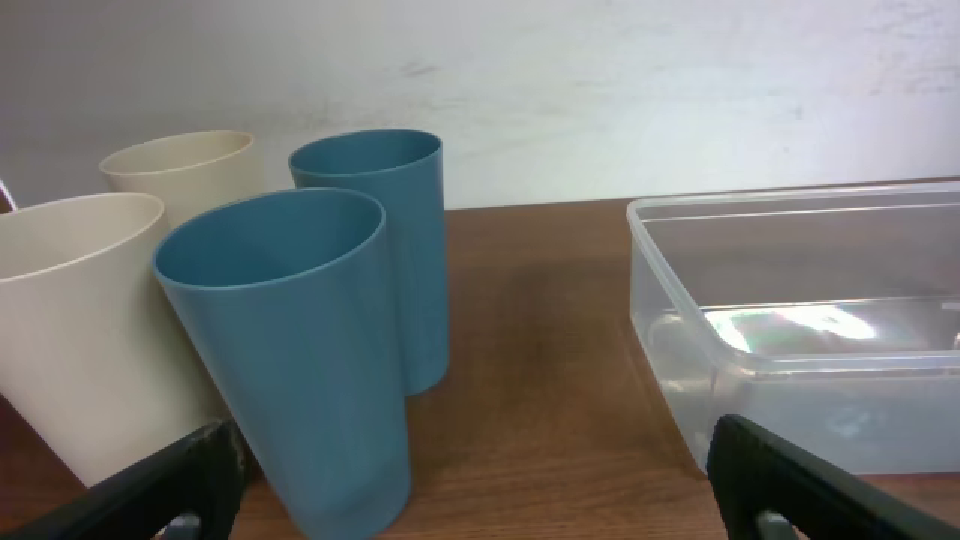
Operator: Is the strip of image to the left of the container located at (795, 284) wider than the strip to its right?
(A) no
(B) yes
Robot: B
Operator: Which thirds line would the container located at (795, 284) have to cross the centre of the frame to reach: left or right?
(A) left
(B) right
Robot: A
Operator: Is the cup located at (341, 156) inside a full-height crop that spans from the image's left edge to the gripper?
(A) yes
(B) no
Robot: A
